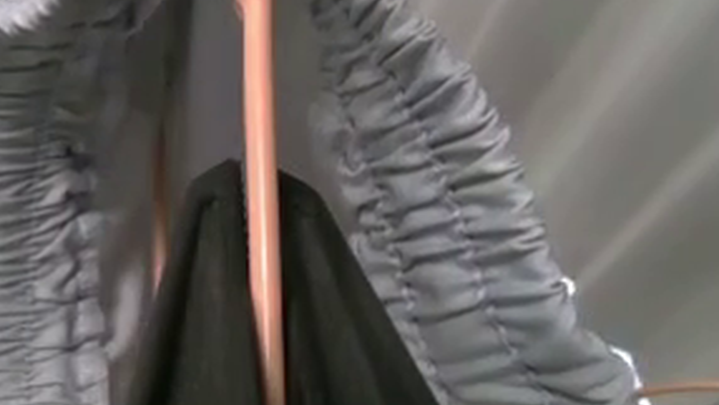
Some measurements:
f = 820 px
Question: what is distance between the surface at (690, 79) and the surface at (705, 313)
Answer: ~0.36 metres

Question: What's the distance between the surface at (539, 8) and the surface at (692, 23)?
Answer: ~0.26 metres

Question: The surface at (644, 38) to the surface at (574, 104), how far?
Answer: ~0.17 metres

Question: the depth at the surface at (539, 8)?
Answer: ~1.40 metres

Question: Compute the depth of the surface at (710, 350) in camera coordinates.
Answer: ~1.36 metres

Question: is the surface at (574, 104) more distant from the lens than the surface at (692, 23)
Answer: Yep

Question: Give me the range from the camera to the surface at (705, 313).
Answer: ~1.35 metres

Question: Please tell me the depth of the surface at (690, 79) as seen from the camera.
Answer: ~1.25 metres

